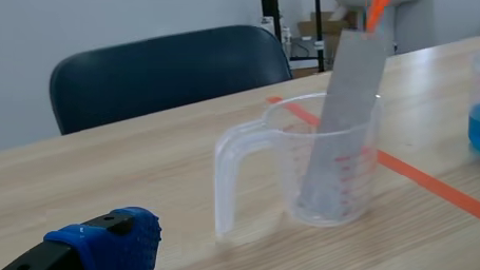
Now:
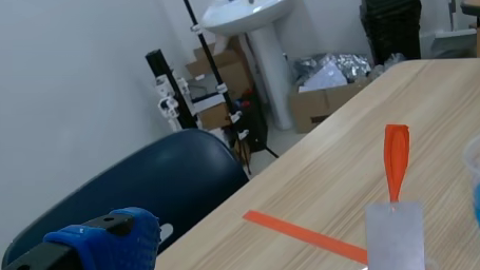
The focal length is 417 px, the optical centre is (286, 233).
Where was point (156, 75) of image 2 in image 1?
[264, 14]
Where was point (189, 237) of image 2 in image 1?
[213, 101]
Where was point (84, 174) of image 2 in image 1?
hidden
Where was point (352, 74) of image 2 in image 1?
hidden
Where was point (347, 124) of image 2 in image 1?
[402, 64]
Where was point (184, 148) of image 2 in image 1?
[246, 40]
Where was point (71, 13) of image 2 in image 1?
out of view
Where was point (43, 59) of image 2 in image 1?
out of view
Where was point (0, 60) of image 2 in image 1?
out of view
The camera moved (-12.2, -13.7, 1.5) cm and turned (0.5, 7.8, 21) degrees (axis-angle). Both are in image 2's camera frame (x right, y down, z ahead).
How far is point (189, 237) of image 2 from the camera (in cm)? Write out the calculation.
In image 1: (213, 101)
Lens distortion: small
With the camera's turn undone = (213, 101) rotated by (-0.5, -7.8, -21) degrees = (110, 146)
Parallax in y = 146 - 237 = -91 px
Pixels from centre = 146 - 233 = -87 px
Depth = (focal length · move down - pixels from centre · move ahead) / parallax = (417 · (-13.7) - (-87) · 1.5) / (-91) = (-5712.9 - (-130.5)) / (-91) = -5582.4 / (-91) = 61.3 cm
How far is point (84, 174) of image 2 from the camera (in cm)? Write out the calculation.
In image 1: hidden, so can't triangulate
Estimated depth ≈ 137.4 cm
